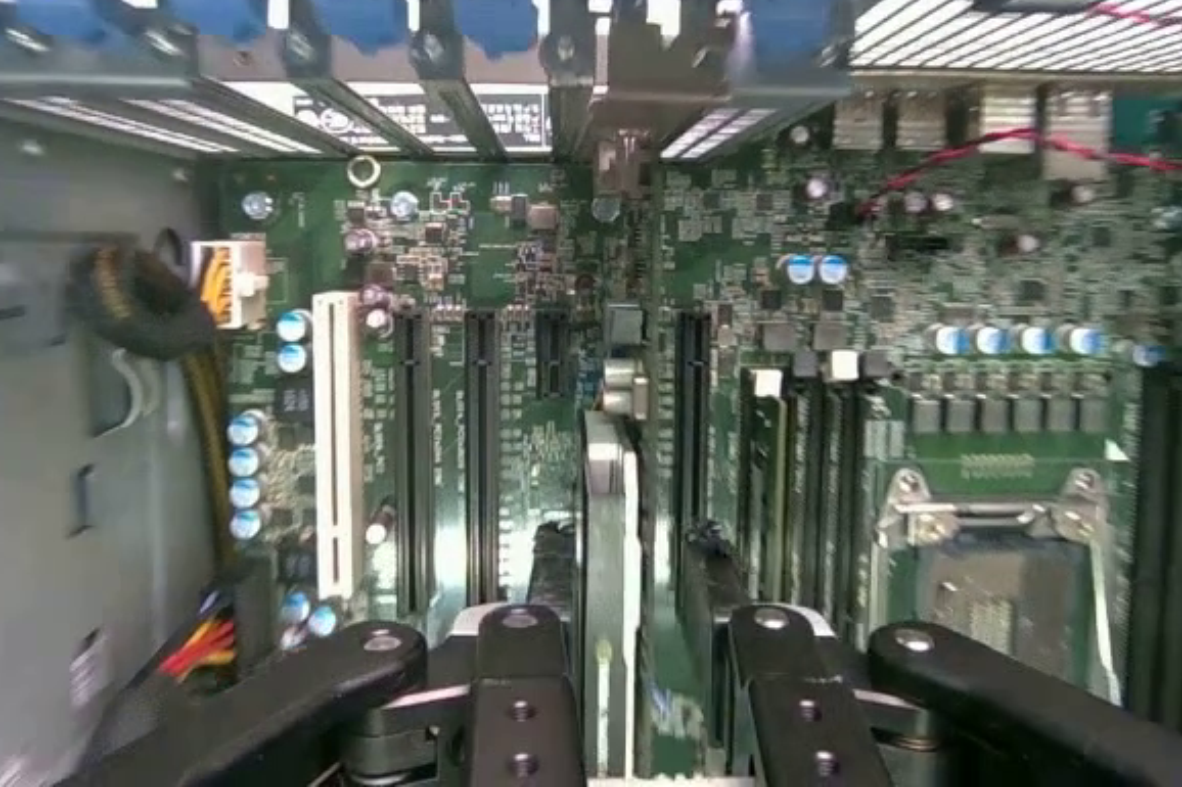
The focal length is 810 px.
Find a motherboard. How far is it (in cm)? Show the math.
Position in the image: (894, 315)
Edges: (233, 491), (1143, 395)
Apparent span = sqrt((1143 - 233)**2 + (491 - 395)**2) = 915 px
Physical span ~ 27.2 cm
Depth = focal length * physical span / apparent span = 810 * 27.2 / 915 = 24.1 cm
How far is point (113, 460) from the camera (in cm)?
18.9
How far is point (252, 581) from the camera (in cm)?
22.4
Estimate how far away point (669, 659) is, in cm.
24.4
